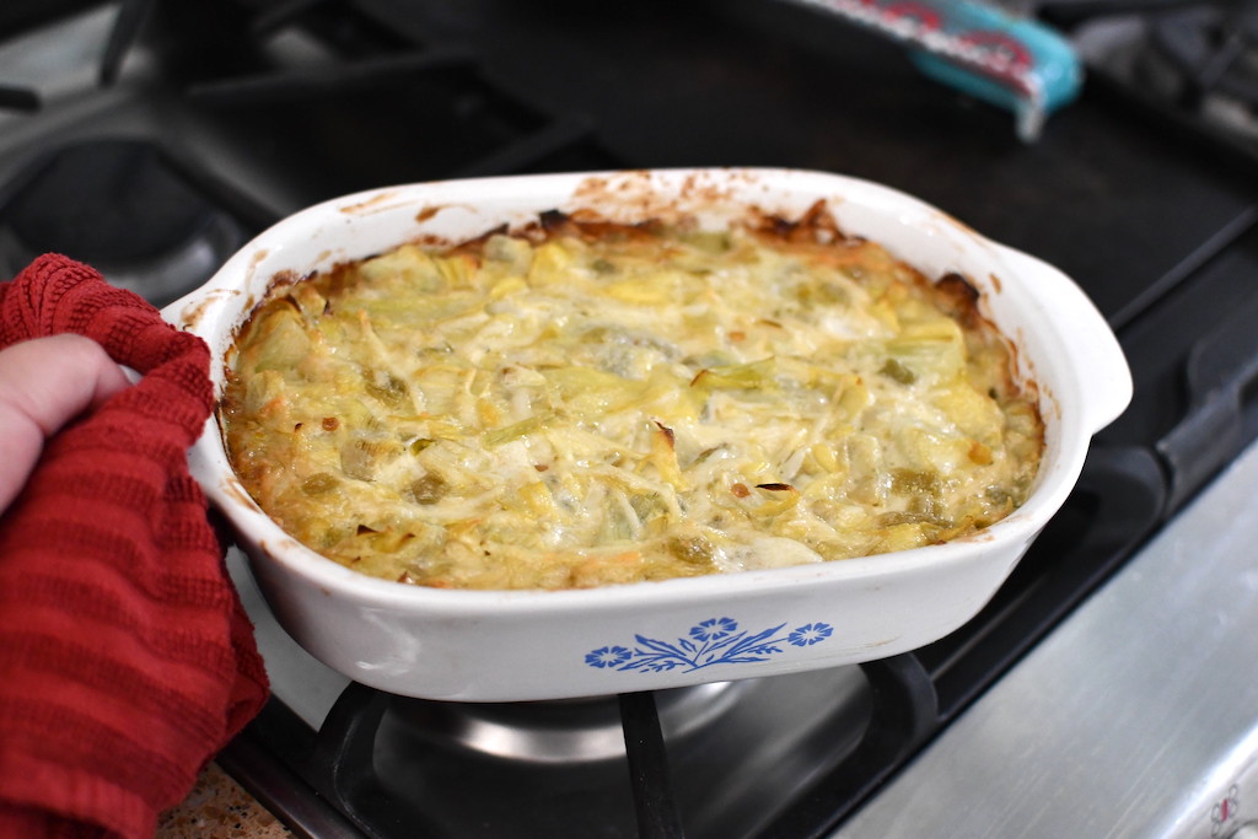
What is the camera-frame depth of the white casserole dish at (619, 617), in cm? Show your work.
Opposite edges: (192, 460), (1130, 399)
True size parallel to the image plane ≈ 24.7 cm
Size in pixels = √((1130 − 192)² + (460 − 399)²) = 940 px
Focal length ≈ 1800 px
Depth = focal length × true size / size in pixels = 1800 × 24.7 / 940 = 47.3 cm
